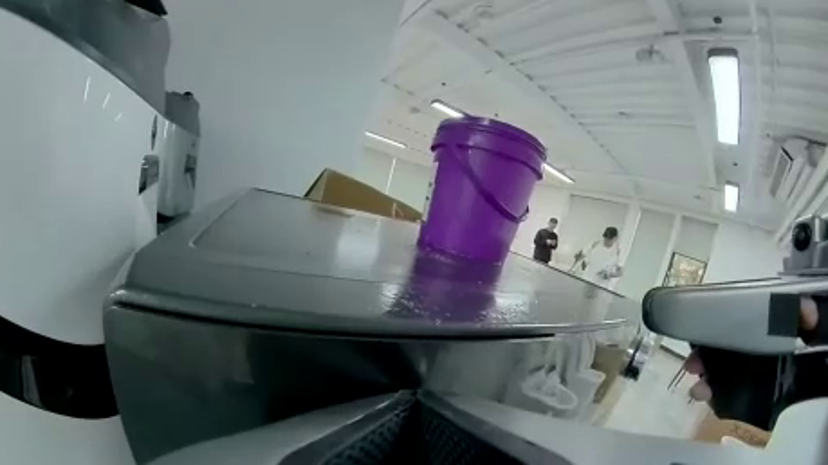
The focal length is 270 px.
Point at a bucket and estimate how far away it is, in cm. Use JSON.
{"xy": [489, 164], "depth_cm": 31.8}
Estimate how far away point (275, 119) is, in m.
1.209
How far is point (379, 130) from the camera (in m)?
5.260
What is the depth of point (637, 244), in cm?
443.6
